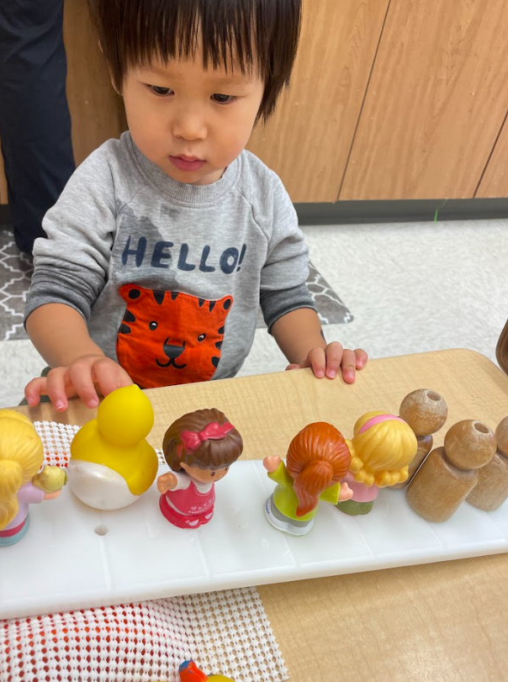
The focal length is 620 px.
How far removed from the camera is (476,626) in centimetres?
45

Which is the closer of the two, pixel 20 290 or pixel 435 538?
pixel 435 538

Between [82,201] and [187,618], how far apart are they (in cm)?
48

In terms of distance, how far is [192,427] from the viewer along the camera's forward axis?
0.40 meters

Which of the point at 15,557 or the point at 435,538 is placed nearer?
the point at 15,557

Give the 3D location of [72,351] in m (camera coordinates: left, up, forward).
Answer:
(0.19, -0.01, 0.64)

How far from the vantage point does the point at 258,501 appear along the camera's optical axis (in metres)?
0.49

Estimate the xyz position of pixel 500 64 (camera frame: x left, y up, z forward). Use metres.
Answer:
(-0.76, 0.85, 1.94)

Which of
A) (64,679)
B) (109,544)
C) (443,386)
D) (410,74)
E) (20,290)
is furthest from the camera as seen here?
(410,74)

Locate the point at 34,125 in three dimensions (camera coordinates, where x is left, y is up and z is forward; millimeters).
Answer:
(524, 513, 1477)

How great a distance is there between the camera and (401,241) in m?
2.12

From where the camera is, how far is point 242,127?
59 centimetres

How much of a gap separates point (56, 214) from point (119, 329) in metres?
0.16

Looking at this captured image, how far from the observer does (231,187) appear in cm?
78

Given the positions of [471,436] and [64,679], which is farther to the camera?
[471,436]

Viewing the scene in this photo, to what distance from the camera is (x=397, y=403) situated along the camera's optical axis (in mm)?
635

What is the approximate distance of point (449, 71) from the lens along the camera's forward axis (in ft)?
6.25

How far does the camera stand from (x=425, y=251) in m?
2.08

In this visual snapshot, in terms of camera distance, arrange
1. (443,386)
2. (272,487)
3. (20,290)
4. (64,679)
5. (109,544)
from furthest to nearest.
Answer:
(20,290) → (443,386) → (272,487) → (109,544) → (64,679)

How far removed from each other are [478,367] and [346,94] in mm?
1379

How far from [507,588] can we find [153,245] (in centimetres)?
52

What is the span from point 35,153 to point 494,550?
1.39 m

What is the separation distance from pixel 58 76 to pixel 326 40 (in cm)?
74
